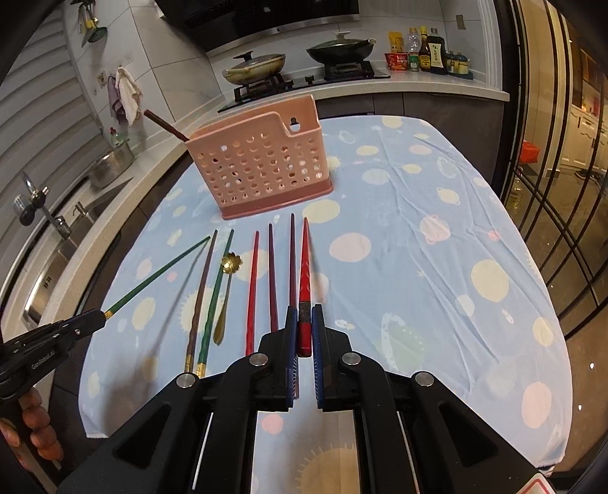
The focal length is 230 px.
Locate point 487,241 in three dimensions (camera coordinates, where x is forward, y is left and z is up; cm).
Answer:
(23.0, -22.8, 1.7)

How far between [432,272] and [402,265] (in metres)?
0.035

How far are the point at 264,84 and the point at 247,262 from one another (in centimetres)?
106.0

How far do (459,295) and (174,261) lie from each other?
38.8cm

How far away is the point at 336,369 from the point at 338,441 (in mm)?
132

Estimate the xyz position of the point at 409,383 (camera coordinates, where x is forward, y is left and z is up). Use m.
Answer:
(0.064, -0.034, -0.042)

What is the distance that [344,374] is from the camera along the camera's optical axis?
0.072 m

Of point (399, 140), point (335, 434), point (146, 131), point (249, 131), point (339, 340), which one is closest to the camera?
point (339, 340)

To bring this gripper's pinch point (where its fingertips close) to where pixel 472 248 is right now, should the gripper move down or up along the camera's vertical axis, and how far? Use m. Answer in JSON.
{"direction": "up", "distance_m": 0.045}

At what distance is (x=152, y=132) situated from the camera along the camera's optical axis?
0.824 metres

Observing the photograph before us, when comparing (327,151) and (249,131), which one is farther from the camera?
(327,151)

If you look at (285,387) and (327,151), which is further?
(327,151)

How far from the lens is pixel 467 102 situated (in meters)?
0.633

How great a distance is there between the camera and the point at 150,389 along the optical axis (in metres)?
0.199

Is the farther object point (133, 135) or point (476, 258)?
point (133, 135)

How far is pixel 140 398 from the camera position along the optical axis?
0.625 feet

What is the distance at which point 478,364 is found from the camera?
15.2 cm

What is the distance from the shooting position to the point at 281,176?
32.3 centimetres

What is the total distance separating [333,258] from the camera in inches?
10.62

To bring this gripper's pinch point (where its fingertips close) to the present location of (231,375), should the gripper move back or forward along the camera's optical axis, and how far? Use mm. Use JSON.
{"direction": "back", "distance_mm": 65}

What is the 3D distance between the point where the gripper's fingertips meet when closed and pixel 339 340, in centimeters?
4.1

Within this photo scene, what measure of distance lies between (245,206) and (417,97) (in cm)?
81.1

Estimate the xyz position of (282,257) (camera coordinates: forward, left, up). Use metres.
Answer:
(0.287, 0.028, -0.003)

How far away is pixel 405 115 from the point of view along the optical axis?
75.3cm

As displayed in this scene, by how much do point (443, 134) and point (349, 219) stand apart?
0.845 m

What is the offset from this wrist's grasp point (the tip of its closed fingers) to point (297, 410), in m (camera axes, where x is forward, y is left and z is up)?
(0.041, 0.008, -0.095)

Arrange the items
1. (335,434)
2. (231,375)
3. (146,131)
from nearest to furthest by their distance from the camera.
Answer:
(231,375), (335,434), (146,131)
